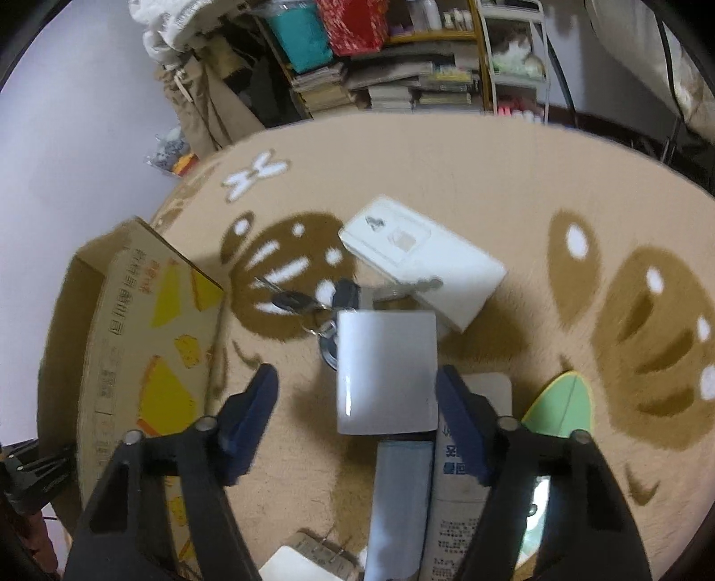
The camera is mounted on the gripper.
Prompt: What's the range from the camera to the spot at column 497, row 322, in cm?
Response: 14.7 centimetres

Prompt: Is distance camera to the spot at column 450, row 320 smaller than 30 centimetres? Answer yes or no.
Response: yes

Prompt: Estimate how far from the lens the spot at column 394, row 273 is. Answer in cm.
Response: 16.4 centimetres

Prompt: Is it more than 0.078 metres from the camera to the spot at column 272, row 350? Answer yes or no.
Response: yes

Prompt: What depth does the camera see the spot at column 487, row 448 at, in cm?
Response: 6.3 centimetres

